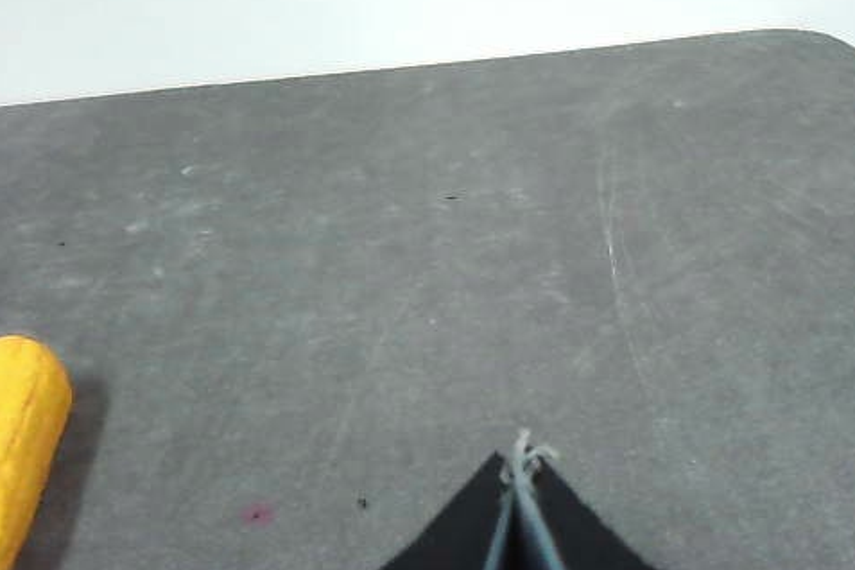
### find the forward offset of the yellow corn at [4, 388] from the fingertips along the approach axis
[inches] Digits only.
6.5

### Would lining up on the yellow corn at [4, 388] mean heading right?
No.

